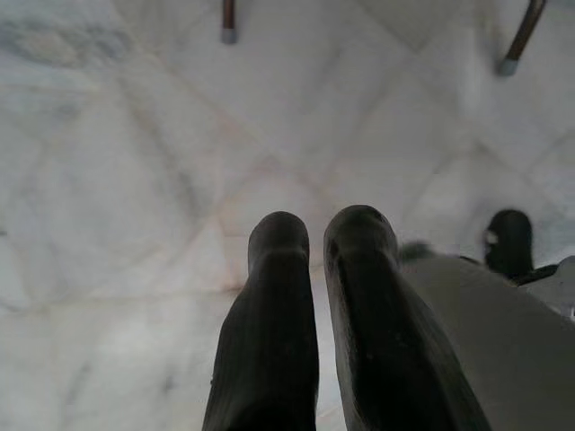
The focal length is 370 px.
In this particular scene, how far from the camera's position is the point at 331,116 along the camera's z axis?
0.61 meters

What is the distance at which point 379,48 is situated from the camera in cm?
60.0

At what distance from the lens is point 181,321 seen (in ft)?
2.13

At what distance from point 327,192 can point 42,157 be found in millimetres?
511

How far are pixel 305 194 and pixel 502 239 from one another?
0.32 meters

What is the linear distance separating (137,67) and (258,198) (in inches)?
12.16

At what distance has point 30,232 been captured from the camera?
665 mm

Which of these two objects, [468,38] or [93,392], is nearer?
[468,38]

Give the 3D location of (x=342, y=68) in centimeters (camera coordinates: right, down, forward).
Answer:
(8.6, -24.1, 60.5)

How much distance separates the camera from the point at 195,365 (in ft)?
2.15

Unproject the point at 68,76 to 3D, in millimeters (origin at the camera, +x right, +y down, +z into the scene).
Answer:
(-390, -243, 645)

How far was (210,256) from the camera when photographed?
0.64m

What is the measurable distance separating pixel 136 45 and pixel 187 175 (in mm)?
243

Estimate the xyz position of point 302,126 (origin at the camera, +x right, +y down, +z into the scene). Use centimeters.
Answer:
(2.0, -14.8, 61.4)

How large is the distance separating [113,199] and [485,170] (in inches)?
24.82

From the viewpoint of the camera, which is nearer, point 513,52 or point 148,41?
point 513,52

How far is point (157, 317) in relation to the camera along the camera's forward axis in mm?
653

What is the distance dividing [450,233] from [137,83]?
0.59 metres

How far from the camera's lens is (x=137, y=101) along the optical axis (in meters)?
0.64

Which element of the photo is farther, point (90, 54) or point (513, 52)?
point (90, 54)

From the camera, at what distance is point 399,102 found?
600 mm
